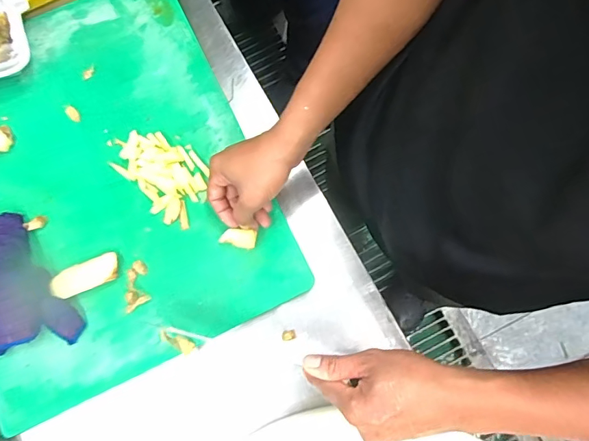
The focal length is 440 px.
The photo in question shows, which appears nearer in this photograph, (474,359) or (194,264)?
(194,264)

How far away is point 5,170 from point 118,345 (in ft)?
0.774

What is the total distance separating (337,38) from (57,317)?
1.247 feet

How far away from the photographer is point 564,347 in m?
1.109

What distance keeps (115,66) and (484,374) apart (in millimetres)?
493

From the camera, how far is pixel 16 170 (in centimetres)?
48.4

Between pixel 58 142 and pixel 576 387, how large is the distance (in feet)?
1.758

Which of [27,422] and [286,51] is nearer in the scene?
[27,422]

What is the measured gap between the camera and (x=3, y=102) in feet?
1.658

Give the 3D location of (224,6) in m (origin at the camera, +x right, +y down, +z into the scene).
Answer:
(-0.204, -0.628, 1.284)

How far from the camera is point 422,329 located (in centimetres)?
116.1

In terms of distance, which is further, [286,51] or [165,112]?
[286,51]

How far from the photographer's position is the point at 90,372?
0.438 meters

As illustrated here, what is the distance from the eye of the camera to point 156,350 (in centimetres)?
44.5

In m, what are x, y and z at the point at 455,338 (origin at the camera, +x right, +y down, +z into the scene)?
(0.425, 0.311, 1.153)

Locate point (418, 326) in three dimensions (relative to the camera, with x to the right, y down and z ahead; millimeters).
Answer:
(330, 283, 1163)

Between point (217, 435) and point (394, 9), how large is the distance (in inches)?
22.47

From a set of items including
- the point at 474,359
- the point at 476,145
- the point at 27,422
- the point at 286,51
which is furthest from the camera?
the point at 286,51

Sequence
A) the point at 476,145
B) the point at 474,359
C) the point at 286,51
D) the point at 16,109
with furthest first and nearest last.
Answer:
the point at 286,51, the point at 474,359, the point at 16,109, the point at 476,145

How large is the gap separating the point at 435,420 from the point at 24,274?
40.1 centimetres

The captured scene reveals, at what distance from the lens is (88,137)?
1.623 ft

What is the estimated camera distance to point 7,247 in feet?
1.447

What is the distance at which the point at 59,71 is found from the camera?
50.7 centimetres
